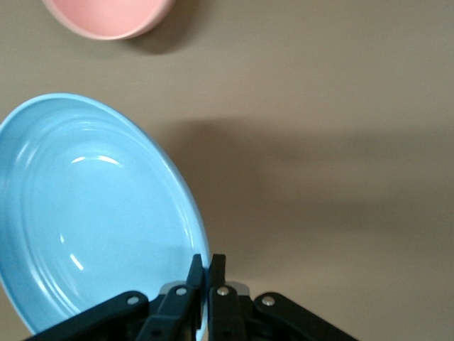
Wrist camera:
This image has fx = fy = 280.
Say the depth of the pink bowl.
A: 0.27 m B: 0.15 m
A
